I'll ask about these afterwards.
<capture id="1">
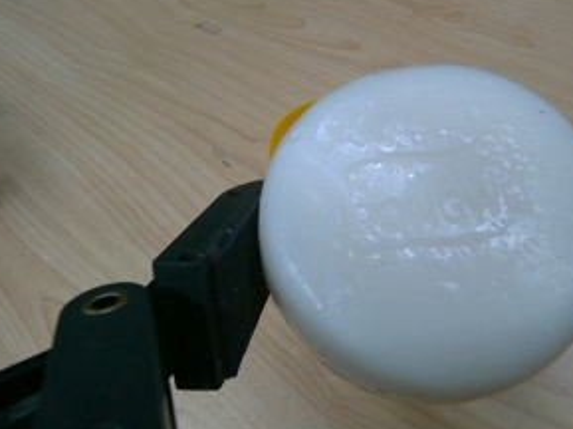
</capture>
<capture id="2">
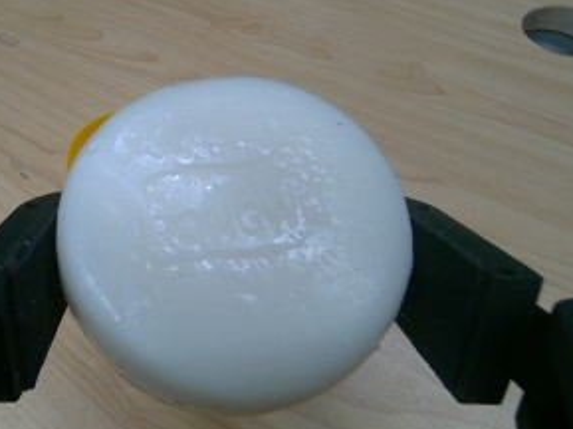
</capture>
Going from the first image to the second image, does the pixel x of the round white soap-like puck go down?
yes
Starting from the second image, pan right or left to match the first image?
left
